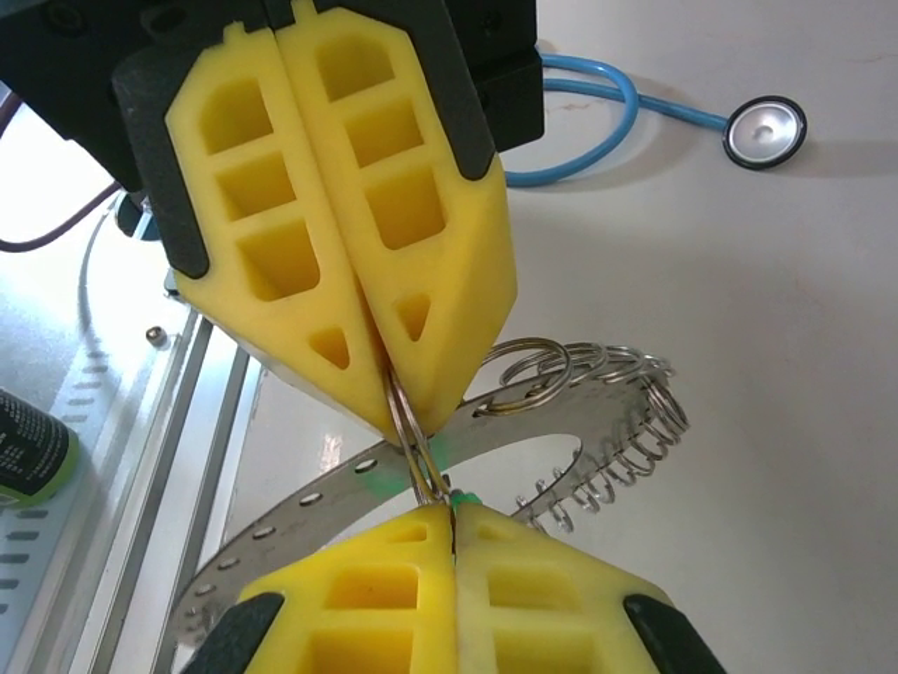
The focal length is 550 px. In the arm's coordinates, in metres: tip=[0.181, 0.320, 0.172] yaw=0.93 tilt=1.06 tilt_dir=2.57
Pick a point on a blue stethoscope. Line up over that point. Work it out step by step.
Blue stethoscope: pixel (765, 132)
Going straight down, the gripper lands at: (498, 631)
Gap right in the image ≈ 0.177 m
Gap up in the image ≈ 0.272 m
Image right, in the arm's axes = (cos(yaw), sin(yaw)) = (cos(0.93), sin(0.93)) = (0.598, 0.802)
Image up, in the arm's axes = (-sin(yaw), cos(yaw)) = (-0.802, 0.598)
Move = gap right × image right + gap up × image up = 0.177 × (0.598, 0.802) + 0.272 × (-0.802, 0.598) = (-0.112, 0.305) m
New position = tip + move = (0.181, 0.320) + (-0.112, 0.305) = (0.069, 0.625) m
Distance to move = √((-0.112)² + 0.305²) = 0.325 m
Lined up before moving (within 0.02 m)? 0.325 ≥ 0.02, so no
